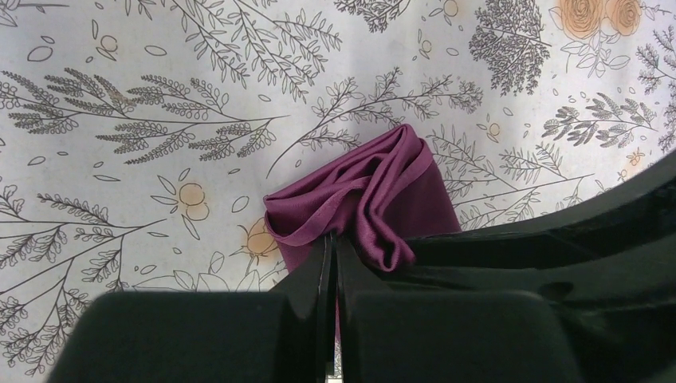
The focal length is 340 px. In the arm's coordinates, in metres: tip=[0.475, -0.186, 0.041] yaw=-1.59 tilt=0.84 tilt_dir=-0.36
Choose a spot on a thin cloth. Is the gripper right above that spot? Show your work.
Thin cloth: pixel (374, 197)
Where the gripper would land: (317, 227)
Offset right in the picture ≈ 0.016 m
Offset up in the picture ≈ 0.018 m
Picture right, in the arm's axes = (cos(yaw), sin(yaw)) = (cos(-1.59), sin(-1.59)) = (-0.019, -1.000)
Picture up, in the arm's axes = (-sin(yaw), cos(yaw)) = (1.000, -0.019)
Move = offset right × picture right + offset up × picture up = 0.016 × (-0.019, -1.000) + 0.018 × (1.000, -0.019) = (0.018, -0.016) m
New position = tip + move = (0.475, -0.186) + (0.018, -0.016) = (0.493, -0.202) m
Length of the move = √(0.018² + (-0.016)²) = 0.024 m
Lined up (within 0.02 m)? 0.024 ≥ 0.02, so no
